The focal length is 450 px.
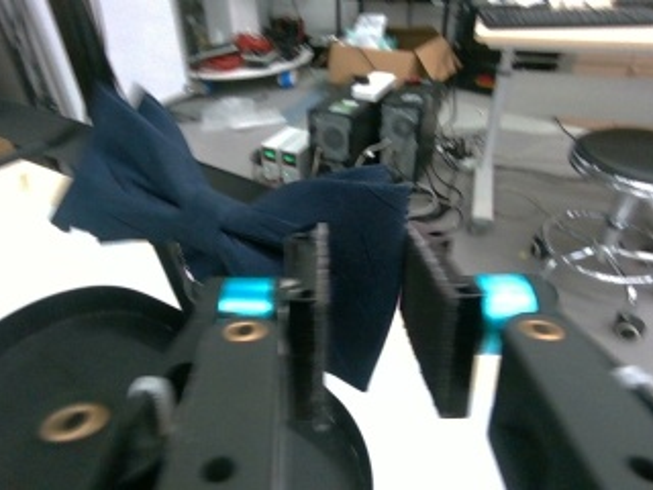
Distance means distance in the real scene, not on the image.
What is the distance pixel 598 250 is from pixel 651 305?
0.199 metres

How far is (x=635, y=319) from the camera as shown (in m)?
1.161

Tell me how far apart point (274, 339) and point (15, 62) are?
1310 millimetres

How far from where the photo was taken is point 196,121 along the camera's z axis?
241.9 cm

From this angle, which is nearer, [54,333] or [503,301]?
[503,301]

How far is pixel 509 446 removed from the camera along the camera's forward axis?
0.068 metres

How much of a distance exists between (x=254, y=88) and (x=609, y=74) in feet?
6.541

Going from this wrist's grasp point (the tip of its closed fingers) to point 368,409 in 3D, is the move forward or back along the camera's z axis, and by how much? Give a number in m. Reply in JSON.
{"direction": "forward", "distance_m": 0.178}

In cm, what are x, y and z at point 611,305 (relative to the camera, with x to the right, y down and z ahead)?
(79.3, 16.8, 124.4)

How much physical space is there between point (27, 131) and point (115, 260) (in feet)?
0.765

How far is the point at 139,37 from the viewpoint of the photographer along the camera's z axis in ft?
6.869

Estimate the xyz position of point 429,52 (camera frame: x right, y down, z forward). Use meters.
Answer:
(0.532, -0.998, 2.296)

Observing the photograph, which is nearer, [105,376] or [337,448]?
[337,448]

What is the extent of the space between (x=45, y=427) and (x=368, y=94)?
58.00 inches

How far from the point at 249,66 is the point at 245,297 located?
9.545 ft

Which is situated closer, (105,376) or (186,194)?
(186,194)

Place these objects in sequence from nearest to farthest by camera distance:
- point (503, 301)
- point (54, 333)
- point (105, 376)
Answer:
point (503, 301) → point (105, 376) → point (54, 333)

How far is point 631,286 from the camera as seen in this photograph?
1.267 metres

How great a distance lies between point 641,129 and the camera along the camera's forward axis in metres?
1.147

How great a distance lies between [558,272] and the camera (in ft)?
4.447

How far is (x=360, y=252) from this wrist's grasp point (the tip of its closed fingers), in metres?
0.007

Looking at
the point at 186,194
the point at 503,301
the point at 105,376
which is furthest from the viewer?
the point at 105,376

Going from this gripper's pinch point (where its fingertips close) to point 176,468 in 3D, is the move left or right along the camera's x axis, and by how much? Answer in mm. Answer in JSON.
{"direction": "left", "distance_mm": 22}

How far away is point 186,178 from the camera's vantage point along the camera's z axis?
0.506ft

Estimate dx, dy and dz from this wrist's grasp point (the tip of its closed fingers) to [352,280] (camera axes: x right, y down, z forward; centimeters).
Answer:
(0.0, 0.3, 1.0)

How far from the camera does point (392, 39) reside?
2.451m

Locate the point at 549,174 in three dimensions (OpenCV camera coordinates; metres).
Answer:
(0.932, -0.294, 1.861)
